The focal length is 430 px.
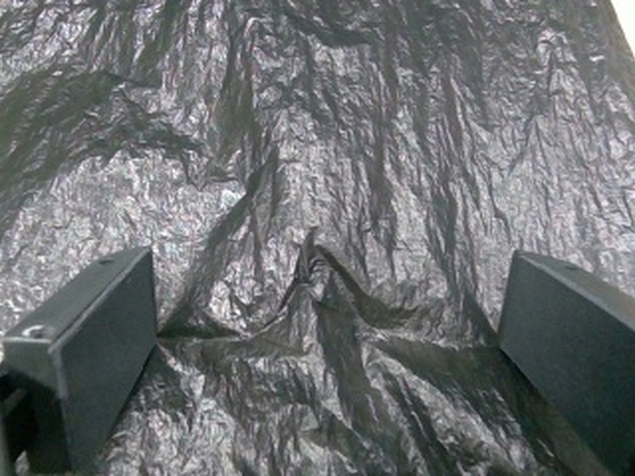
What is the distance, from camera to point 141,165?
0.13 meters

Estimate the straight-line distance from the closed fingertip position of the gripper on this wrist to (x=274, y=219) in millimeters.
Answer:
21

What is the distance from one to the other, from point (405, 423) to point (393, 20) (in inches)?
5.94

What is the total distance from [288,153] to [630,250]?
100mm

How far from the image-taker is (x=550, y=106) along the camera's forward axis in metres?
0.16

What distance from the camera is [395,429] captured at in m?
0.10

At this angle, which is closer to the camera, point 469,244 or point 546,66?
point 469,244

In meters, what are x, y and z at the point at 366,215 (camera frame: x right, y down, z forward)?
(0.014, -0.007, 0.127)

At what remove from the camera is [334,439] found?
0.324 ft

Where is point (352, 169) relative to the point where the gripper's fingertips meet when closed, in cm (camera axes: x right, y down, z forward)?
(1.0, -2.8, 2.3)

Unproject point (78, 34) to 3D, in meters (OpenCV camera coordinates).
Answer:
(-0.094, -0.080, 0.162)

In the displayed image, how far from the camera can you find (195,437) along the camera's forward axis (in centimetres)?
9.1

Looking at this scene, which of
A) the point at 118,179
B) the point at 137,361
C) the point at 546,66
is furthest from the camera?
the point at 546,66

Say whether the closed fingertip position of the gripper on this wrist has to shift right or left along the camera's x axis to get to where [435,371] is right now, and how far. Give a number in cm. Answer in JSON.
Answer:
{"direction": "right", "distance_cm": 2.6}

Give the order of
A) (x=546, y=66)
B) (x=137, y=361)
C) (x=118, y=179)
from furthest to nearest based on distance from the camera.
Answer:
(x=546, y=66) → (x=118, y=179) → (x=137, y=361)

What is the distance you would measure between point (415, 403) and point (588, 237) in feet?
0.23

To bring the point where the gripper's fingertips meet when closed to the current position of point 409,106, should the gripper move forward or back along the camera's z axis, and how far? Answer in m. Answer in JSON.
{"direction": "forward", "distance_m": 0.038}

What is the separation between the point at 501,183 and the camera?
13.7cm

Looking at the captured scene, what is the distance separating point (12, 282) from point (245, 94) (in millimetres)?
93

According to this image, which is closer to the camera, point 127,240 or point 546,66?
point 127,240

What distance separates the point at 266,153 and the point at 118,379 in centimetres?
8.4

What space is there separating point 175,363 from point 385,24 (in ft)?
0.50

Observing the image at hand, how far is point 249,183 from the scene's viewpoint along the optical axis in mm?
131

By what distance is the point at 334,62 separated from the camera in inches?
6.32

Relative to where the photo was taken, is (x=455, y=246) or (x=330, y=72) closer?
(x=455, y=246)

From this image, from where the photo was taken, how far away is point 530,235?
0.364 ft

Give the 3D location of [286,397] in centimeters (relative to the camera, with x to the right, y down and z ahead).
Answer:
(-0.7, 3.8, 10.2)
